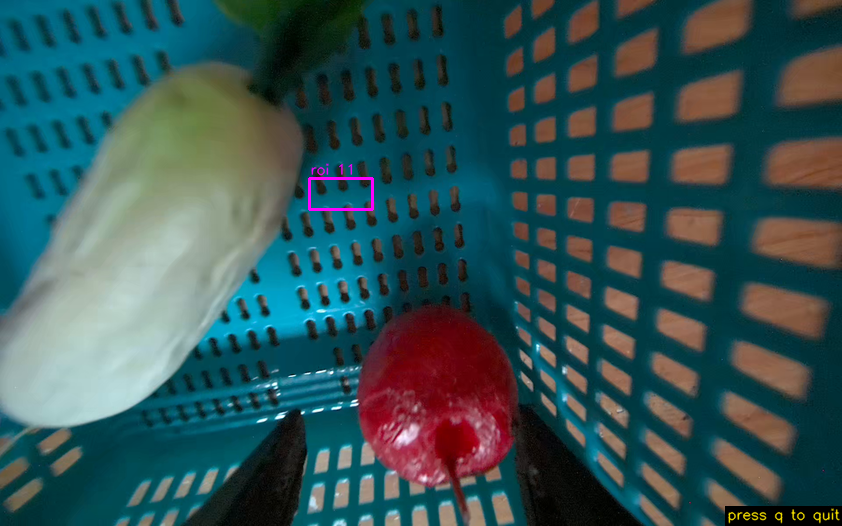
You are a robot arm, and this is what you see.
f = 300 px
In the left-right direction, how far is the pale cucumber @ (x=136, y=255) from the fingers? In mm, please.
left: 72
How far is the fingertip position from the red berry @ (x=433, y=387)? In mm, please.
13
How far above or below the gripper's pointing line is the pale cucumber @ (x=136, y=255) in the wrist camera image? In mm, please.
up: 52
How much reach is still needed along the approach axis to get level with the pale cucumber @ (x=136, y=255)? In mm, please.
9
